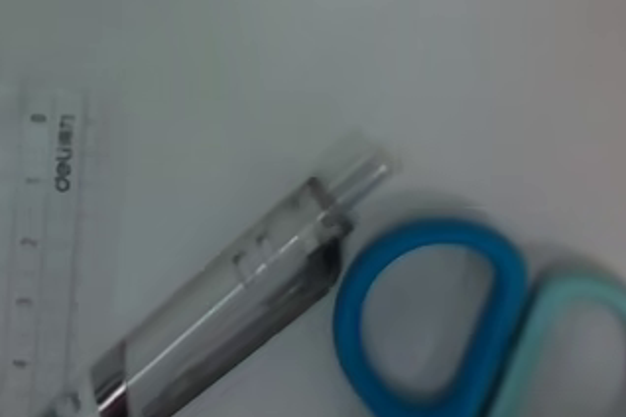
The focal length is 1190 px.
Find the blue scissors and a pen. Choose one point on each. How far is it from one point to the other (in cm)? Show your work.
Blue scissors: pixel (500, 364), depth ≈ 19.2 cm
Pen: pixel (235, 305), depth ≈ 19.7 cm
Gap in the image plane ≈ 4.3 cm
Depth gap = 19.7 - 19.2 = 0.5 cm
Total distance = sqrt(gap in the image plane^2 + depth gap^2) = sqrt(4.3^2 + 0.5^2) = 4.3 cm
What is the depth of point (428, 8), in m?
0.197
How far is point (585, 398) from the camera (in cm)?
19.1
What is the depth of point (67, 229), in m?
0.200
